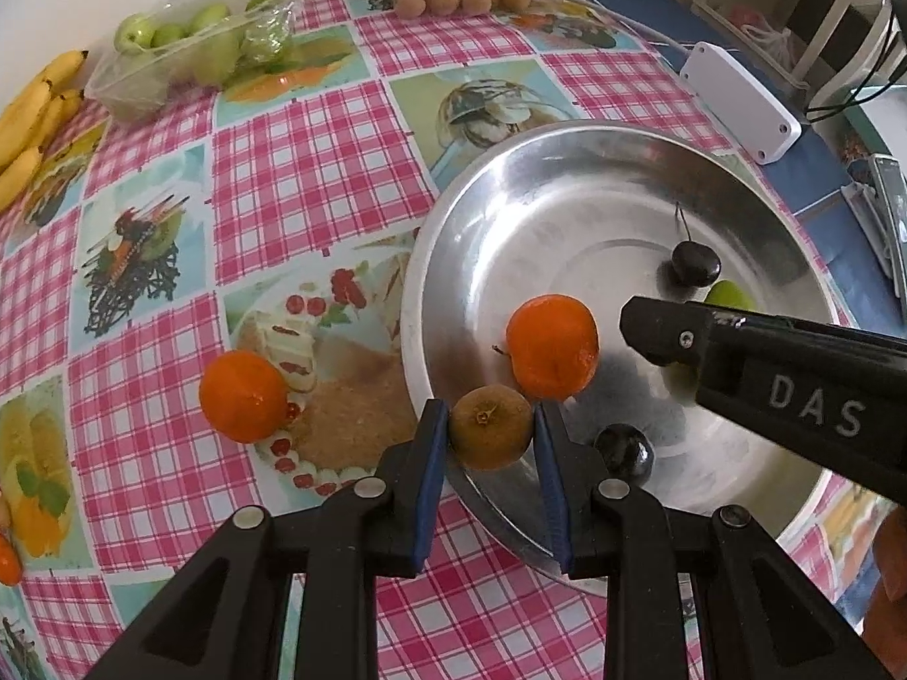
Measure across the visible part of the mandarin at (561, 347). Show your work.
Actual span ≈ 3.6 cm
Edges: (505, 347), (599, 347)
Span in the image = 599 - 505 = 94 px
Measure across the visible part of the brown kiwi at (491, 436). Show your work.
Actual span ≈ 2.6 cm
Edges: (491, 384), (491, 470)
Span in the image = 470 - 384 = 86 px
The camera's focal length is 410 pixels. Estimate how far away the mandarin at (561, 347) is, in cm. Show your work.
Distance from the camera = focal length * actual span / span in the image = 410 * 3.6 / 94 = 15.7 cm
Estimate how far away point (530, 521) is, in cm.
12.7
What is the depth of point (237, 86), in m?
0.23
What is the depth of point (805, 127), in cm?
25.9
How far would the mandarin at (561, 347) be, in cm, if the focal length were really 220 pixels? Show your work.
Distance from the camera = focal length * actual span / span in the image = 220 * 3.6 / 94 = 8.4 cm
